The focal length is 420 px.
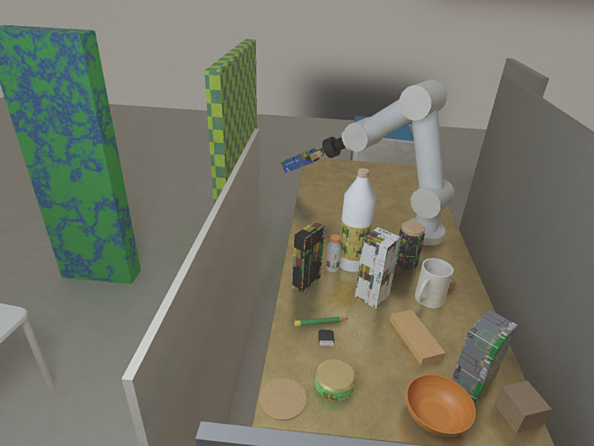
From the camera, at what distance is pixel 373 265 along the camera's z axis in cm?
108.5

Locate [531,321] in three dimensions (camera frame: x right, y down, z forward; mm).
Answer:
(753, 316, 1362)

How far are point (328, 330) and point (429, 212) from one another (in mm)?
549

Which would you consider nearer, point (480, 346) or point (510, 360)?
point (480, 346)

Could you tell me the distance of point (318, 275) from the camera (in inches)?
48.18

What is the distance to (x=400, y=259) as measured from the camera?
1.279 metres

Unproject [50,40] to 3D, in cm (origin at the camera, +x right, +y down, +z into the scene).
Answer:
(-106.2, -78.4, 182.2)

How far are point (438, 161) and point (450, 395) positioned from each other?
0.703 metres

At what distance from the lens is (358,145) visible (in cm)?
150.8

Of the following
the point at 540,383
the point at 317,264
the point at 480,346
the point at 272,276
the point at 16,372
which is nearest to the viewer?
the point at 480,346

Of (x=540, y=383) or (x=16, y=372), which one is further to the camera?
(x=16, y=372)

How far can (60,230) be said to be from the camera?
235.1 cm

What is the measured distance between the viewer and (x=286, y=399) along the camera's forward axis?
88.7 centimetres

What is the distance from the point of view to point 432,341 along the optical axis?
101.6 centimetres

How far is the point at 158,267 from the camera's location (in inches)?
104.53

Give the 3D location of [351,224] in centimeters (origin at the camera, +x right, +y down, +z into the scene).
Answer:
(15.4, 0.5, 119.3)

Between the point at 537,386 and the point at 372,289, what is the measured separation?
25.49 inches

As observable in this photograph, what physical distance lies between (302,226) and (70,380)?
4.410ft

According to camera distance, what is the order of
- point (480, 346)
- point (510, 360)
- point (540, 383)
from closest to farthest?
point (480, 346) < point (510, 360) < point (540, 383)

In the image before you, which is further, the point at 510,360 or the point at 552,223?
the point at 552,223

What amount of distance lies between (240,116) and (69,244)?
1.211 metres

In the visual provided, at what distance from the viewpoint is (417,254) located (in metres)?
1.263

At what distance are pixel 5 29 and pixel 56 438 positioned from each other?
1725 millimetres
